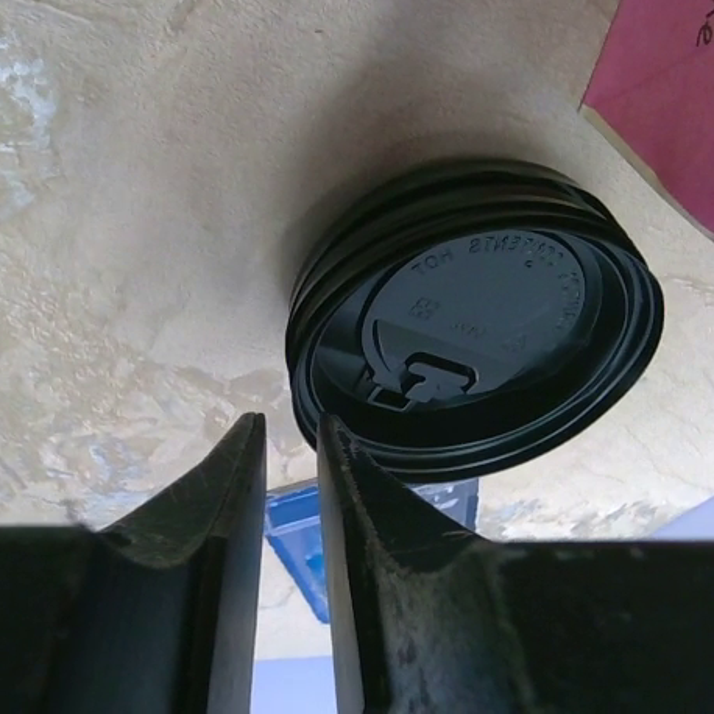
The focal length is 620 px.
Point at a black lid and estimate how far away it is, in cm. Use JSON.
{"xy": [476, 309], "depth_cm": 15.6}
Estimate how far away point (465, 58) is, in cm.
13.2
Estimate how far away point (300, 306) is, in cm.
14.8
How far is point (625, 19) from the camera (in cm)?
12.8
